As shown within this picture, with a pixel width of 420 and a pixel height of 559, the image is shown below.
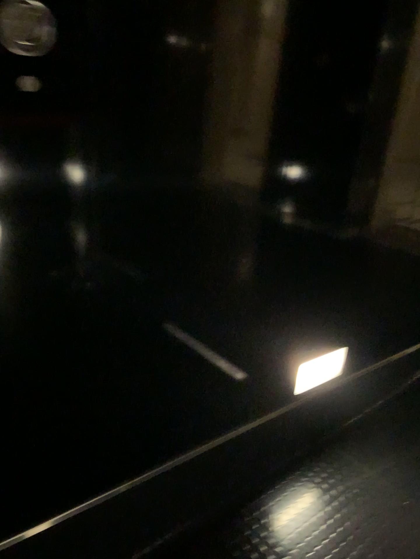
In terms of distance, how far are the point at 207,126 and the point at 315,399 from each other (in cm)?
113

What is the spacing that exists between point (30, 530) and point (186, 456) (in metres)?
0.43

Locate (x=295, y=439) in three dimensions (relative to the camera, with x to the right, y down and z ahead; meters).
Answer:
(0.31, 0.60, 1.66)

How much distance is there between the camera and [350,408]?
189 centimetres

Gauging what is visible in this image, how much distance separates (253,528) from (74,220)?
1.07 meters

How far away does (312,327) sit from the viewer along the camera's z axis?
59.1 inches

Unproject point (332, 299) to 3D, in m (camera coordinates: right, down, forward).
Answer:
(0.41, 0.09, 1.52)

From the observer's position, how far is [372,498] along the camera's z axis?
1.50 meters

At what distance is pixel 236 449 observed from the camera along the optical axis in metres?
1.44

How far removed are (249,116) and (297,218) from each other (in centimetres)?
35

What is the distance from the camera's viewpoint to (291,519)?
1398 millimetres

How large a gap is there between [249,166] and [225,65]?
0.22 m

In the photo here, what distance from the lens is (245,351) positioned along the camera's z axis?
4.27ft

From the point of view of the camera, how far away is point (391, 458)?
1684mm

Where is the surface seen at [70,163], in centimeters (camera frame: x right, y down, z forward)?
(-24, -19, 78)

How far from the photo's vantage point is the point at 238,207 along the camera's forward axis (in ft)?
3.55

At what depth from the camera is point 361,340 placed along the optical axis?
5.81ft
